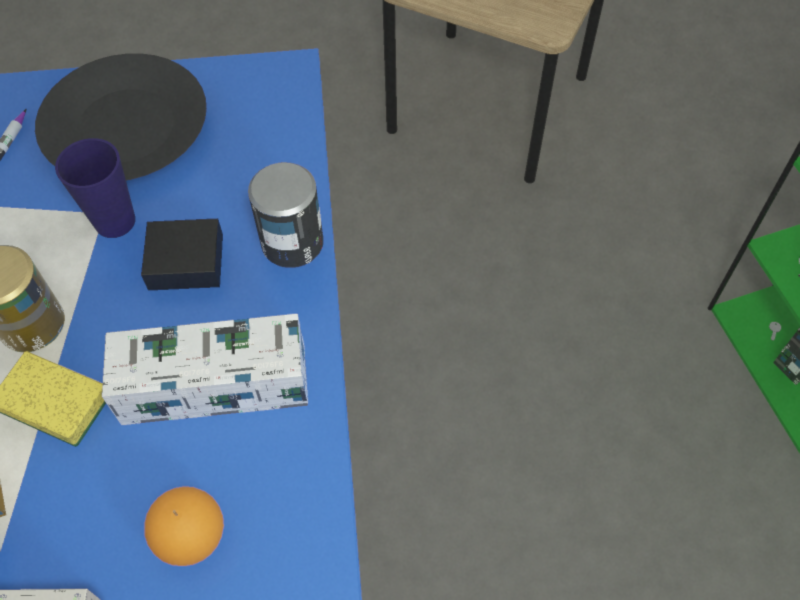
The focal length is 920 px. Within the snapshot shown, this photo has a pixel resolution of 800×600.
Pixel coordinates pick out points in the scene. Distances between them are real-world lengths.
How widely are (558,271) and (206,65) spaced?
1.132 metres

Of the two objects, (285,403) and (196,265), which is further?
(196,265)

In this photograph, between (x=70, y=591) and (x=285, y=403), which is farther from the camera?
(x=285, y=403)

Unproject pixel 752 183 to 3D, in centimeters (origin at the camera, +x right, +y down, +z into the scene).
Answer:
(87.3, -28.8, 227.1)

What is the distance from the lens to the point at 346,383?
2.002m

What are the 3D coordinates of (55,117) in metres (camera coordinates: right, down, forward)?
(-0.441, -0.234, 1.175)

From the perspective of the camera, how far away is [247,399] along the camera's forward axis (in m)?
0.951

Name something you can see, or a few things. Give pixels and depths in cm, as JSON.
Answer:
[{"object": "can", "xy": [286, 214], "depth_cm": 97.9}, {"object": "cup", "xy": [103, 196], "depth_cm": 101.7}]

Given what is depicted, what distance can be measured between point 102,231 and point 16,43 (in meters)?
1.745

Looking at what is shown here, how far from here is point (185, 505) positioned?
2.812 feet

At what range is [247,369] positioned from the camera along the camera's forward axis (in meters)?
0.922

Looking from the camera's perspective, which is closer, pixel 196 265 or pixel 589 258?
pixel 196 265

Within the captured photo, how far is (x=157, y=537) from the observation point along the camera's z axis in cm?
84.9

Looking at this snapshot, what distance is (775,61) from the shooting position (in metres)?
2.483

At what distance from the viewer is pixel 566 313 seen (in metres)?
2.087

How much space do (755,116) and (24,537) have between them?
2.087 metres

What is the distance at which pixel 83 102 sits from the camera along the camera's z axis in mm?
1198

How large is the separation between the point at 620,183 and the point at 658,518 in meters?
0.847
